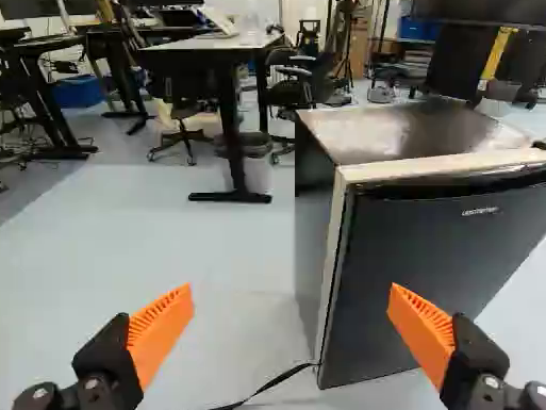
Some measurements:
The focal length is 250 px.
Relative to the camera, the dark door @ [443, 265] sits at a depth of 48.5cm.
Relative to the camera, the black strap @ [231, 407] sits at a depth of 77.3cm.
Relative to the camera, the surface at [35, 309] sits at a depth of 115.2cm.
Relative to the camera, the surface at [467, 142] sits at a depth of 48.7cm.
Relative to the camera, the surface at [241, 213] sits at a depth of 163.8cm.
Relative to the camera, the surface at [330, 384] sits at a depth of 78.1cm.
Measured from the camera, the closer of the surface at [34, 354] and the surface at [84, 0] is the surface at [34, 354].
From where the picture was taken, the surface at [383, 275] is about 47.9cm away.
